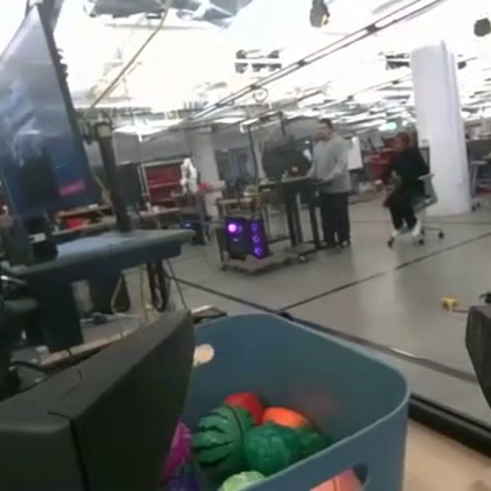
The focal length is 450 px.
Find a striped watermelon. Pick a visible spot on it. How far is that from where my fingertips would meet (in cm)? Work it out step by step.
Where the fingertips would meet: at (333, 324), depth ~ 10.9 cm
Striped watermelon: at (225, 424), depth ~ 39.7 cm
Forward = object depth - fingertip depth = 39.7 - 10.9 = 28.8 cm
Right of the fingertips ~ -6.8 cm
Down from the fingertips ~ 13.9 cm
Distance = sqrt(forward**2 + right**2 + down**2) = sqrt(28.8**2 + (-6.8)**2 + 13.9**2) = 32.7 cm
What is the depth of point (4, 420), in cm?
5.6
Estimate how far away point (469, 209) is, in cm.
513.3
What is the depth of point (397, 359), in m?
2.421
